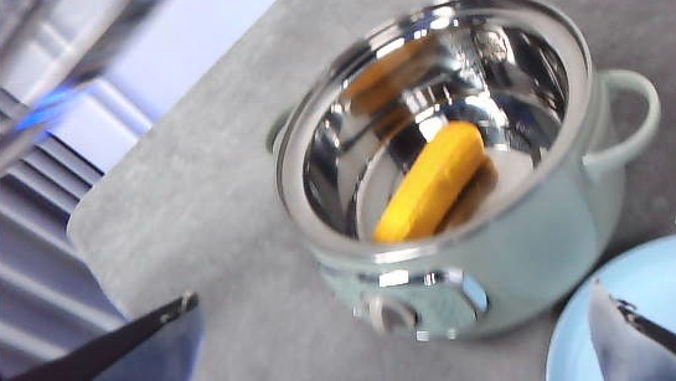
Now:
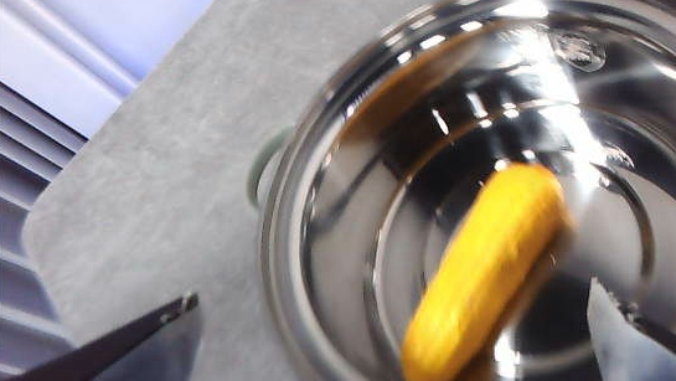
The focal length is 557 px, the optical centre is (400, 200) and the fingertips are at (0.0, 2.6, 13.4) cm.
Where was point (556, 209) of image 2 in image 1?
[478, 150]
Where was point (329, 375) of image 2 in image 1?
[324, 234]
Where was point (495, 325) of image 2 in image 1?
[437, 228]
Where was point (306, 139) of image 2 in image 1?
[313, 102]
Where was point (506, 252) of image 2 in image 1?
[441, 174]
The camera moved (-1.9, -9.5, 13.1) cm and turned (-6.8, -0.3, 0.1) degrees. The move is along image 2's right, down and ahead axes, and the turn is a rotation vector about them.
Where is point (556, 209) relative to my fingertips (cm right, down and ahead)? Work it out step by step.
In image 1: (478, 150)
Lens distortion: small
Without the rotation = (478, 150) rotated by (6.8, 0.3, -0.1) degrees = (482, 82)
Disparity in y = 82 − 209 = -127 px
Pixels from centre = 82 − 200 = -118 px
Depth = (focal length × move down − pixels from centre × move ahead) / disparity = (557 × (-9.5) − (-118) × 13.1) / (-127) = (-5291.5 − (-1545.8)) / (-127) = -3745.7 / (-127) = 29.5 cm
Right of the camera = (x − centre x) × depth / focal length = (556 − 400) × 29.5 / 557 = 8.3 cm
Down from the camera = (y − centre y) × depth / focal length = (209 − 200) × 29.5 / 557 = 0.5 cm
Offset = (right, down, depth) − fingertips = (8.3, 0.5, 29.5) − (0.0, 2.6, 13.4) = (8.3, -2.1, 16.1) cm
Would closing now pinch that exact spot? no
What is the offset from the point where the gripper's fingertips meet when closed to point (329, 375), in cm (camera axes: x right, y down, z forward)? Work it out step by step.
In image 1: (324, 234)
Lens distortion: small
Without the rotation = (324, 234) rotated by (6.8, 0.3, -0.1) degrees = (327, 168)
Disparity in y = 168 − 375 = -207 px
Pixels from centre = 168 − 200 = -32 px
Depth = (focal length × move down − pixels from centre × move ahead) / disparity = (557 × (-9.5) − (-32) × 13.1) / (-207) = (-5291.5 − (-419.2)) / (-207) = -4872.3 / (-207) = 23.5 cm
Right of the camera = (x − centre x) × depth / focal length = (329 − 400) × 23.5 / 557 = -3.0 cm
Down from the camera = (y − centre y) × depth / focal length = (375 − 200) × 23.5 / 557 = 7.4 cm
Offset = (right, down, depth) − fingertips = (-3.0, 7.4, 23.5) − (0.0, 2.6, 13.4) = (-3.0, 4.8, 10.1) cm
Would closing now pinch that exact spot? no
